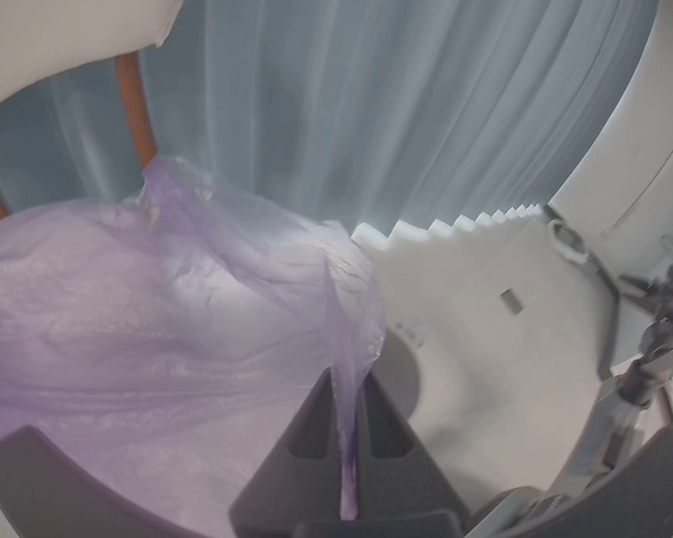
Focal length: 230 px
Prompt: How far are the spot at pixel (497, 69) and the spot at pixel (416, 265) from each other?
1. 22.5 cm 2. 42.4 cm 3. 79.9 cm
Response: 3

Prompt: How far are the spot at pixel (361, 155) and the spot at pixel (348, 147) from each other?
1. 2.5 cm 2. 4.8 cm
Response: 2

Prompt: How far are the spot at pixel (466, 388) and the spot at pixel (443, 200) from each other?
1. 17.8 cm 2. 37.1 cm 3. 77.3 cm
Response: 3

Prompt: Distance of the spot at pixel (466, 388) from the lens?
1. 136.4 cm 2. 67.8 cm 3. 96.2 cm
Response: 2

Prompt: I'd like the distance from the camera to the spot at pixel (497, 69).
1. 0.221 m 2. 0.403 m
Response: 2

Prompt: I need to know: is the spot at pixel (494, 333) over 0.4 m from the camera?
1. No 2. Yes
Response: 2

